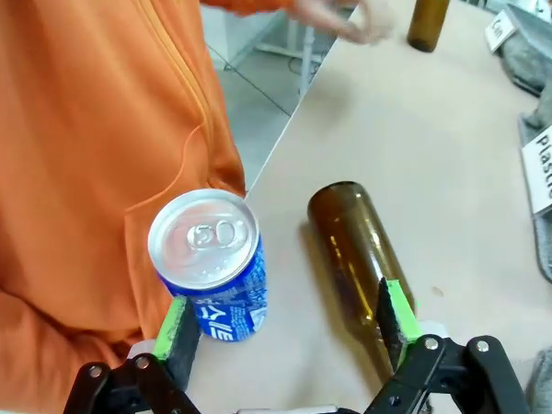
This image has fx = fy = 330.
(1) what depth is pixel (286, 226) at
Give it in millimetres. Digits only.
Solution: 299
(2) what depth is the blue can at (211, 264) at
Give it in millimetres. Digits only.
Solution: 142
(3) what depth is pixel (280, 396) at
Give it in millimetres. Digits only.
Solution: 218
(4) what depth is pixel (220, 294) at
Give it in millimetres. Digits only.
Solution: 146
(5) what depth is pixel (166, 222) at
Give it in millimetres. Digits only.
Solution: 155
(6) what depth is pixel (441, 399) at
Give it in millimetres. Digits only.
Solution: 210
